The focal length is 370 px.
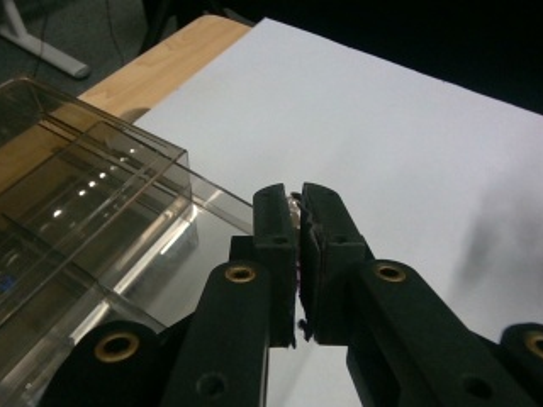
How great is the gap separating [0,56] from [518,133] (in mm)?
1663

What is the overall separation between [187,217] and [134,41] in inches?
59.37

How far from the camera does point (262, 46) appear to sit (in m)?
0.47

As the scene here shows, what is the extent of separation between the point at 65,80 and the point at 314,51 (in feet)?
3.86

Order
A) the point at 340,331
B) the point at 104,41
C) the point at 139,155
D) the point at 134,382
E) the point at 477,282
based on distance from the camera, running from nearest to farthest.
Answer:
the point at 134,382
the point at 340,331
the point at 139,155
the point at 477,282
the point at 104,41

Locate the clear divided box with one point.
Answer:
(43, 221)

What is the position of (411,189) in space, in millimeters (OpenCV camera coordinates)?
(130, -13, 348)

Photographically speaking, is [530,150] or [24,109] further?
[530,150]

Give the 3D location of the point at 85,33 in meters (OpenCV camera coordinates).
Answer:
(-0.772, -0.708, 1.492)

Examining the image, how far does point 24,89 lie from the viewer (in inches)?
9.17

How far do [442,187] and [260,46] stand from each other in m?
0.28

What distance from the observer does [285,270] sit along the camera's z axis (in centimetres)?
7.8

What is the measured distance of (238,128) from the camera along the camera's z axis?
14.77 inches

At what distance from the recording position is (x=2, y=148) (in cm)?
24.1

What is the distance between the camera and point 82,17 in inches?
61.45

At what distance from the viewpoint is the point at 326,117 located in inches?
15.66

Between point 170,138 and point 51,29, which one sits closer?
point 170,138

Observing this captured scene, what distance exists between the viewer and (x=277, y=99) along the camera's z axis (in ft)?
1.34
